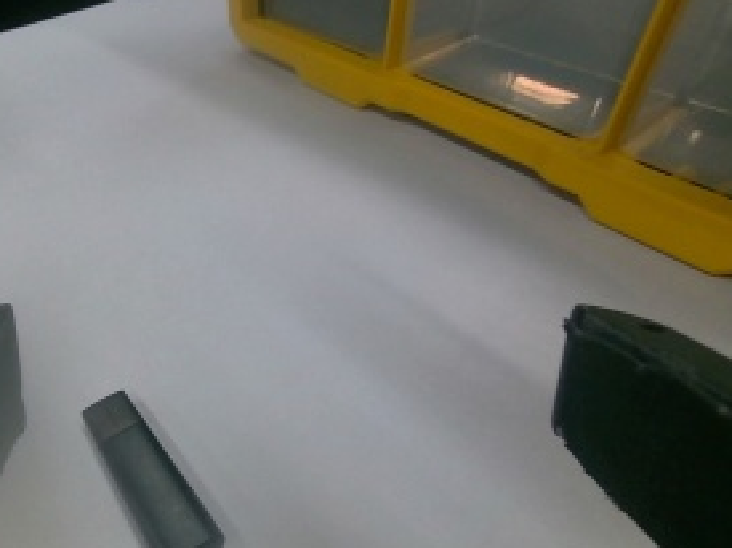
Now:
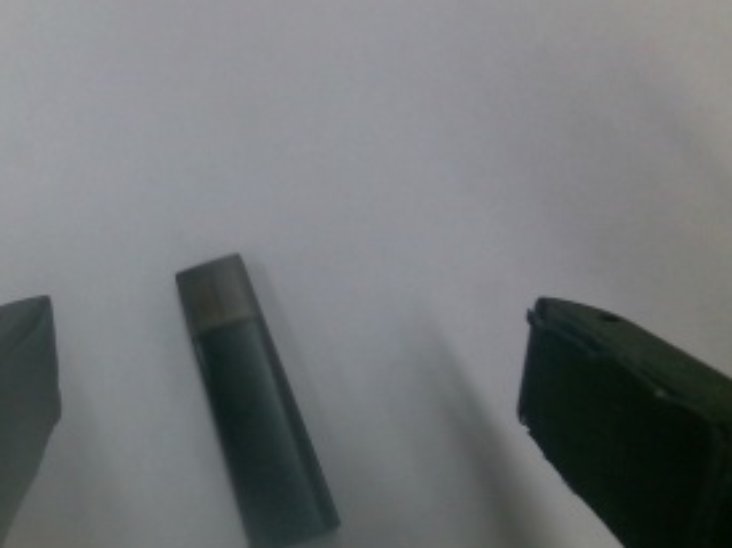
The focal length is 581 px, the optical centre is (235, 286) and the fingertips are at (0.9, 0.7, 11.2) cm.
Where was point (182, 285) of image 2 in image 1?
[86, 418]
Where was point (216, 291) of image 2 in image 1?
[110, 413]
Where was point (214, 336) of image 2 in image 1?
[112, 441]
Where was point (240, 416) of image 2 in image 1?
[140, 488]
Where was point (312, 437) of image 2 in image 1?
[198, 494]
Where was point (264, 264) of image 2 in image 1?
[145, 400]
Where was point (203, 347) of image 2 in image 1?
[106, 450]
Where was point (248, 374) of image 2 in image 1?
[141, 458]
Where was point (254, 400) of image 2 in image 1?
[148, 473]
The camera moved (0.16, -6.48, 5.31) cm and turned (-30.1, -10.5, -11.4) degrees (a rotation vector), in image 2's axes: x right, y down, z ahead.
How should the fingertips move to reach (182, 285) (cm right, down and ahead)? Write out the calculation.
Same point in image 1: (86, 418)
Lens distortion: small
With the camera's turn undone = (86, 418) rotated by (30.1, 10.5, 11.4) degrees = (202, 85)
Shift in y = 85 - 285 = -200 px
Pixels from centre = 85 - 286 = -201 px
Depth = (focal length * move down - pixels from centre * move ahead) / shift = (581 * (-6.48) - (-201) * 5.31) / (-200) = (-3764.88 - (-1067.31)) / (-200) = -2697.57 / (-200) = 13.5 cm
Right of the camera = (x - centre x) * depth / focal length = (182 - 235) * 13.5 / 581 = -1.2 cm
Down from the camera = (y - centre y) * depth / focal length = (285 - 286) * 13.5 / 581 = 0.0 cm
From the fingertips = (right, down, depth) - fingertips = (-1.2, 0.0, 13.5) - (0.9, 0.7, 11.2) = (-2.1, -0.7, 2.3) cm
If I closed now, would that point be between the fingertips? no
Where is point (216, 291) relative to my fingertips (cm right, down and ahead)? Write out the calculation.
Same point in image 1: (110, 413)
Lens distortion: small
With the camera's turn undone = (110, 413) rotated by (30.1, 10.5, 11.4) degrees = (226, 84)
Shift in y = 84 - 291 = -207 px
Pixels from centre = 84 - 286 = -202 px
Depth = (focal length * move down - pixels from centre * move ahead) / shift = (581 * (-6.48) - (-202) * 5.31) / (-207) = (-3764.88 - (-1072.62)) / (-207) = -2692.26 / (-207) = 13.0 cm
Right of the camera = (x - centre x) * depth / focal length = (216 - 235) * 13.0 / 581 = -0.4 cm
Down from the camera = (y - centre y) * depth / focal length = (291 - 286) * 13.0 / 581 = 0.1 cm
From the fingertips = (right, down, depth) - fingertips = (-0.4, 0.1, 13.0) - (0.9, 0.7, 11.2) = (-1.3, -0.6, 1.8) cm
If I closed now, would that point be between the fingertips? no
